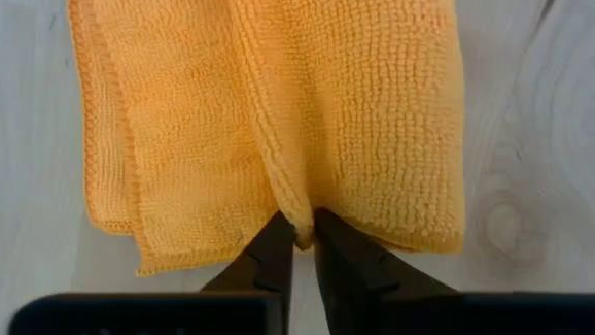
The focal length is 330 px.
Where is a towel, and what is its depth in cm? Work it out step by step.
Pixel: (271, 89)
Opposite edges: (84, 130), (461, 101)
Size in the image = √((461 − 84)² + (130 − 101)²) = 378 px
Physical size ≈ 12.7 cm
Depth = focal length × physical size / size in the image = 330 × 12.7 / 378 = 11.1 cm
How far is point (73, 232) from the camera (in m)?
0.135
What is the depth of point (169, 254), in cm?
12.3
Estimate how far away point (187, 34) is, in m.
0.115
